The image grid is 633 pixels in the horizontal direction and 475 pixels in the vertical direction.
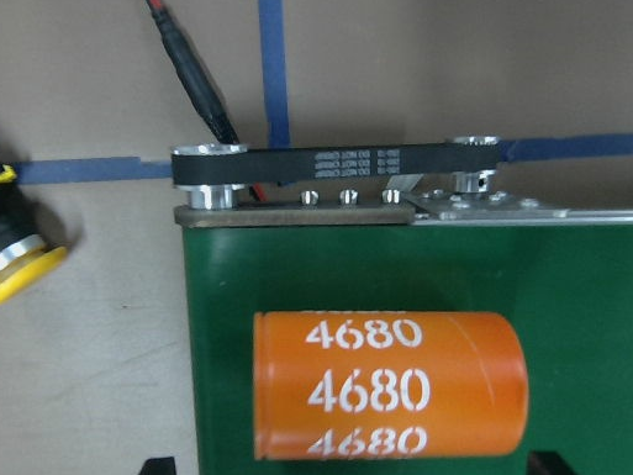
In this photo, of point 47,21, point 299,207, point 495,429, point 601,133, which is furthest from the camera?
point 601,133

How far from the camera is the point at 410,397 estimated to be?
0.162 meters

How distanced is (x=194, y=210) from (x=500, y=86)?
0.152 m

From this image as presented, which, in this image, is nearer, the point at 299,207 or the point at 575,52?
the point at 299,207

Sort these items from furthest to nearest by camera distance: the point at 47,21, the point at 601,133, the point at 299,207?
the point at 601,133 > the point at 47,21 > the point at 299,207

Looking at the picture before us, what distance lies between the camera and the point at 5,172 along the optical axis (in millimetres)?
241

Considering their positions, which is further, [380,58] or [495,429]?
[380,58]

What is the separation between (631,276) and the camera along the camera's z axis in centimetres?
20.7

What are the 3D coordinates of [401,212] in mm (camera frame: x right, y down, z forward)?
(29, -8, 194)

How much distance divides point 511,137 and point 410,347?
13.8 centimetres

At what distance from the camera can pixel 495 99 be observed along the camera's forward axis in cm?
26.1

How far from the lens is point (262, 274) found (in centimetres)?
19.6

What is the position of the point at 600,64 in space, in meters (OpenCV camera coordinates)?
(0.127, -0.077, 0.262)

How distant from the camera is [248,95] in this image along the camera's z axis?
9.94 inches

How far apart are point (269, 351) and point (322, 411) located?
2.3 cm

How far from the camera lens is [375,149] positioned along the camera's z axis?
0.206 m

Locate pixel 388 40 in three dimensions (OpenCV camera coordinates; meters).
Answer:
(0.031, -0.085, 0.252)

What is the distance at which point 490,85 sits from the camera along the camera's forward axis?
26.0 centimetres

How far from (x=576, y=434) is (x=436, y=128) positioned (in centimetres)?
14.0

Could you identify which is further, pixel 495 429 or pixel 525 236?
pixel 525 236

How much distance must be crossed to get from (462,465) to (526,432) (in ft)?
0.090

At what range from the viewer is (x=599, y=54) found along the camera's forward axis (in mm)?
261

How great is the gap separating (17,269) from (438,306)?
169 mm
